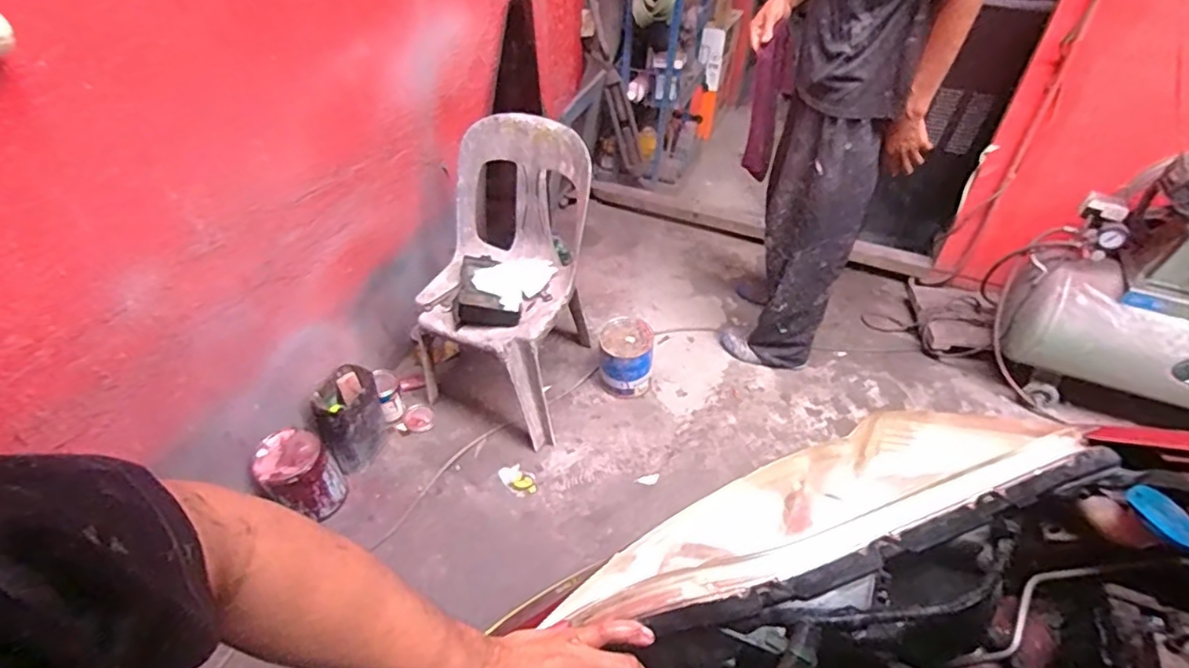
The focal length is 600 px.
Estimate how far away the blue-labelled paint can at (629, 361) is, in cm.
181.8
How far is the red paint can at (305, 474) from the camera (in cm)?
149.1
